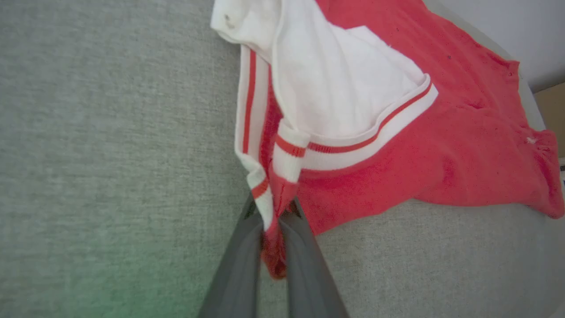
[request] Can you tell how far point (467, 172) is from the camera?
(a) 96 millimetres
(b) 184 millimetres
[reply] (b) 184 millimetres
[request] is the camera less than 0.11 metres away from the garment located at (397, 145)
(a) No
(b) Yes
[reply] (a) No
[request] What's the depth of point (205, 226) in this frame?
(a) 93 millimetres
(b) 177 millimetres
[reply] (a) 93 millimetres
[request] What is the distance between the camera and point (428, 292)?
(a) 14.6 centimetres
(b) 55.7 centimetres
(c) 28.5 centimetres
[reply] (a) 14.6 centimetres
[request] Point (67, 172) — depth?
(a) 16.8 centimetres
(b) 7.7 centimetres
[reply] (b) 7.7 centimetres
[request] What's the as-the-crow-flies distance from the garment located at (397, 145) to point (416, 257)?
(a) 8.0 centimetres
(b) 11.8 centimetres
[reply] (a) 8.0 centimetres
